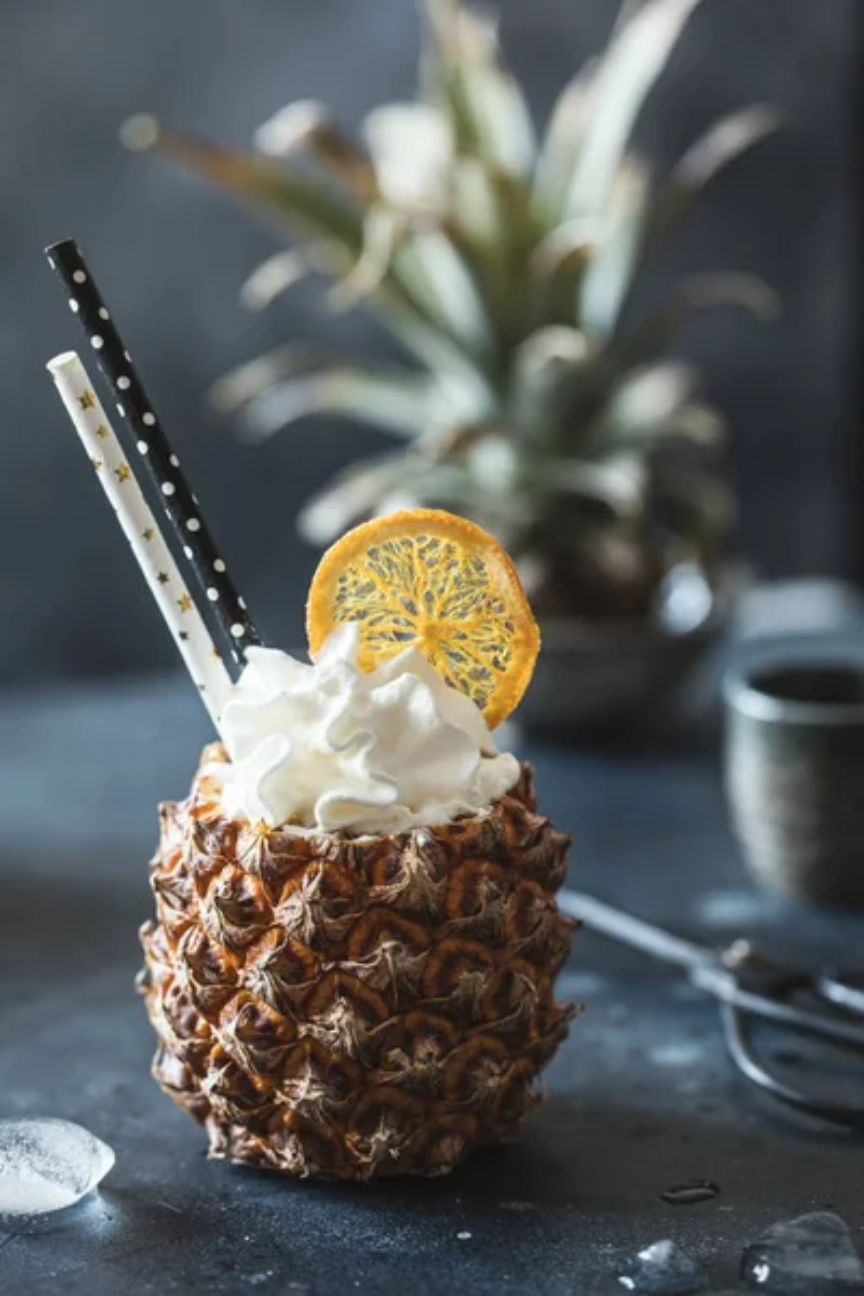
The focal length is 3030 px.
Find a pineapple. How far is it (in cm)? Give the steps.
Position in the image: (370, 925)
Edge pixels: (318, 1171), (428, 510)
Apparent size = √((428 − 318)² + (1171 − 510)²) = 670 px
Actual size ≈ 14.9 cm
Distance from the camera = focal length × actual size ÷ apparent size = 3030 × 14.9 ÷ 670 = 67.4 cm
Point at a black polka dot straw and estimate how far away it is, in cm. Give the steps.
Position in the image: (154, 452)
Edge pixels: (59, 245), (245, 655)
Apparent size = √((245 − 59)² + (655 − 245)²) = 450 px
Actual size ≈ 10.2 cm
Distance from the camera = focal length × actual size ÷ apparent size = 3030 × 10.2 ÷ 450 = 68.7 cm
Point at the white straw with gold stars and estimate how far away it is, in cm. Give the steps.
Position in the image: (143, 530)
Edge pixels: (61, 357), (217, 729)
Apparent size = √((217 − 61)² + (729 − 357)²) = 403 px
Actual size ≈ 9.1 cm
Distance from the camera = focal length × actual size ÷ apparent size = 3030 × 9.1 ÷ 403 = 68.4 cm
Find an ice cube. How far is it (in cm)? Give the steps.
Position in the image: (664, 1271)
Edge pixels: (623, 1271), (703, 1273)
Apparent size = √((703 − 623)² + (1273 − 1271)²) = 80 px
Actual size ≈ 1.7 cm
Distance from the camera = focal length × actual size ÷ apparent size = 3030 × 1.7 ÷ 80 = 64.4 cm
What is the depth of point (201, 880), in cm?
67.4
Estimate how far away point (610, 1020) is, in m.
0.784
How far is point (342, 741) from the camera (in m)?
0.673
